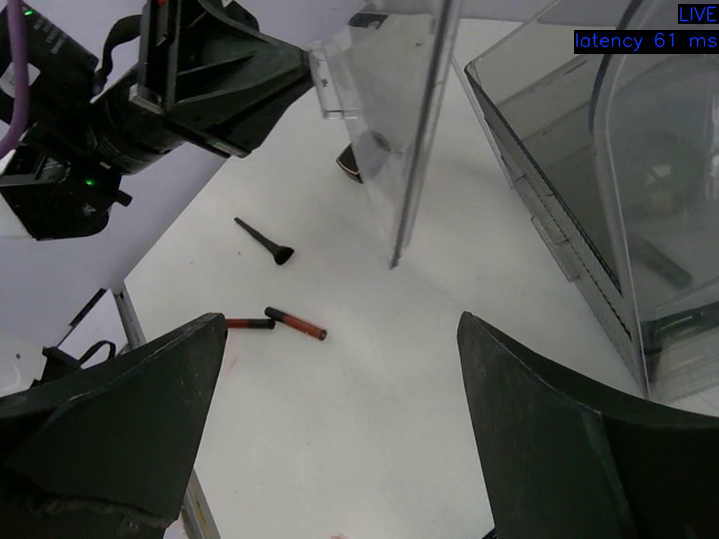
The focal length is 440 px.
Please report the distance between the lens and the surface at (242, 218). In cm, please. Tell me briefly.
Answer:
I'd estimate 72.1 centimeters.
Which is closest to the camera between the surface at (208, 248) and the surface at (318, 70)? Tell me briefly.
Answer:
Looks like the surface at (318, 70).
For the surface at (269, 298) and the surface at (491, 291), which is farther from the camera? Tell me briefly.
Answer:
It would be the surface at (269, 298).
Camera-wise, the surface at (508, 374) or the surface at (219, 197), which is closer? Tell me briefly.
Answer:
Should be the surface at (508, 374).
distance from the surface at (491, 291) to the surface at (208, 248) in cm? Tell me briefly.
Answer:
They're about 49.5 centimeters apart.
